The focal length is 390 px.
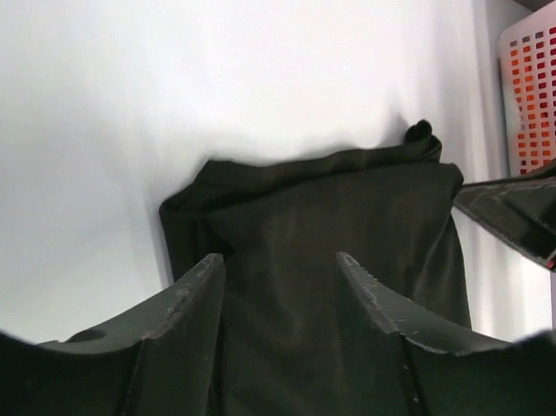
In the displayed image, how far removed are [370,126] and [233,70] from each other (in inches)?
4.75

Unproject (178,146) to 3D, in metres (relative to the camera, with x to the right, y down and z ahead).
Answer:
(-0.046, -0.028, 0.181)

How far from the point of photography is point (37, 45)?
5.64 inches

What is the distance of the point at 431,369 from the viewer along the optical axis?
2.14 inches

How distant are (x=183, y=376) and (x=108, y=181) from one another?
3.84 inches

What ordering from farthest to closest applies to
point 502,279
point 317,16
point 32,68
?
1. point 502,279
2. point 317,16
3. point 32,68

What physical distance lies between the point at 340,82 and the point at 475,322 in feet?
1.002

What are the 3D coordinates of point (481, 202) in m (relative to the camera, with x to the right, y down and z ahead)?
(0.158, -0.004, 0.302)

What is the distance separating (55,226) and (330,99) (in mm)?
176

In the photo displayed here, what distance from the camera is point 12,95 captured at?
0.138 metres

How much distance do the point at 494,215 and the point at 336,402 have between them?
18.3cm

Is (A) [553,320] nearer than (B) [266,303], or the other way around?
(B) [266,303]

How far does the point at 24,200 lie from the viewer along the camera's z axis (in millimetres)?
140

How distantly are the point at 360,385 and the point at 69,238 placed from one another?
117mm

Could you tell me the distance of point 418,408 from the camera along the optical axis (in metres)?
0.060

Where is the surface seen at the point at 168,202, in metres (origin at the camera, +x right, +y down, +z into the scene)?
(-0.049, -0.002, 0.176)

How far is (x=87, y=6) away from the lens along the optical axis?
0.155 m

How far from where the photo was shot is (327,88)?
25.1cm

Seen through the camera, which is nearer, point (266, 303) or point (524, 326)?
point (266, 303)

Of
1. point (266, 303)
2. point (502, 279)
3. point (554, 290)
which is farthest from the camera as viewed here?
point (554, 290)

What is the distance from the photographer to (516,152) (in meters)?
0.456

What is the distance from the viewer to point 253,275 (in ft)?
0.664

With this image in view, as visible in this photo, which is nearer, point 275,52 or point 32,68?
point 32,68
